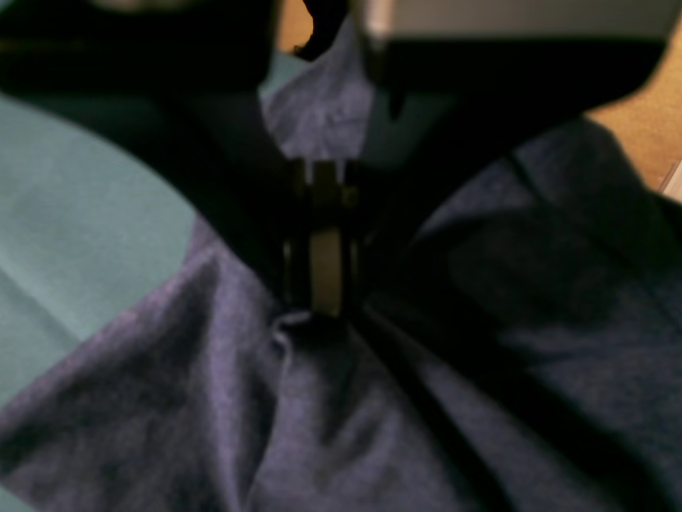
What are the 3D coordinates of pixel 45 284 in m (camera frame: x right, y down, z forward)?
(-0.155, 0.015, 0.192)

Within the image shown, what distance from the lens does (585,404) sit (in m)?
0.133

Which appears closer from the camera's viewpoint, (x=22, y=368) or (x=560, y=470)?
(x=560, y=470)

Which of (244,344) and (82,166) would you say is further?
(82,166)

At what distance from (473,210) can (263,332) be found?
9.1cm

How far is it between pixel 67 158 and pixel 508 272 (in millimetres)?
232

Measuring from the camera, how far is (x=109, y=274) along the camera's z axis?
0.611ft

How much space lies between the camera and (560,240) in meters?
0.138

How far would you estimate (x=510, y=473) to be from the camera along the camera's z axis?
12.0cm

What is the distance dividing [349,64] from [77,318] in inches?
6.97

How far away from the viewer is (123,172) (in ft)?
0.649

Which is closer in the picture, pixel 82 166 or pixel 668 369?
pixel 668 369

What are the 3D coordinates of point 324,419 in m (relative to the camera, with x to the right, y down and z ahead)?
(-0.005, 0.053, 0.124)

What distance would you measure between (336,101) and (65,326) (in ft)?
0.563

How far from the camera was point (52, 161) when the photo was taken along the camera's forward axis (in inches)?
8.22

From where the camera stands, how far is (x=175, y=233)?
0.184 metres

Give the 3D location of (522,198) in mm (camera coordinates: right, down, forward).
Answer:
(65, -21, 142)

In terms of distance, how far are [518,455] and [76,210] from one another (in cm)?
22.7

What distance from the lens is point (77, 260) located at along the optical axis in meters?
0.192

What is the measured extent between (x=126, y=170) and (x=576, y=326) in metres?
0.215

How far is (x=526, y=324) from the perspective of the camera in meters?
0.141
